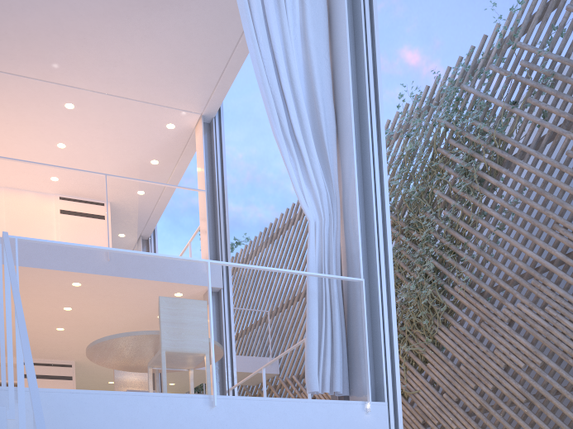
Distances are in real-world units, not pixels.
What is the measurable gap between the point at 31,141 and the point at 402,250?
2.78 m

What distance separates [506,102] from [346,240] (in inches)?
97.1

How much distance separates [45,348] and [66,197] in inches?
47.8

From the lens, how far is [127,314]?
5.08m

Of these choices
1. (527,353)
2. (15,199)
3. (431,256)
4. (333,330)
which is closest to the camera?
(333,330)

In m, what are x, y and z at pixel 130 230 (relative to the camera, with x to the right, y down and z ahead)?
(-1.41, 0.13, 6.62)

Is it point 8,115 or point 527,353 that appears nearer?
point 527,353

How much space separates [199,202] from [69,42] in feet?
3.85

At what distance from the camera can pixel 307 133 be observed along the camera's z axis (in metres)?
3.22

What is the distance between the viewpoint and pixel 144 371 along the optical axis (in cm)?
331

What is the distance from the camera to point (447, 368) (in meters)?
4.85

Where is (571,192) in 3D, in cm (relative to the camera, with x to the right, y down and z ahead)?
(165, -10, 439)

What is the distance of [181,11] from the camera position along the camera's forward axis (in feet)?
14.5

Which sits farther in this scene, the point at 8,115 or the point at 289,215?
the point at 289,215

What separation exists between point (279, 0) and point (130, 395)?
185 centimetres

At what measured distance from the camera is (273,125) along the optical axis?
10.4ft

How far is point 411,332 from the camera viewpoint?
5202mm

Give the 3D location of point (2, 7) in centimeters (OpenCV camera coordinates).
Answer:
(-150, -100, 431)

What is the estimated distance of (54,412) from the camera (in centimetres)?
218

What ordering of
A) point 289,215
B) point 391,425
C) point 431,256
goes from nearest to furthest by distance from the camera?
point 391,425 < point 431,256 < point 289,215

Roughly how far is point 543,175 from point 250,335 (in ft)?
12.7

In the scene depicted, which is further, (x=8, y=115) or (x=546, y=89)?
(x=8, y=115)

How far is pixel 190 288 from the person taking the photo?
472 cm
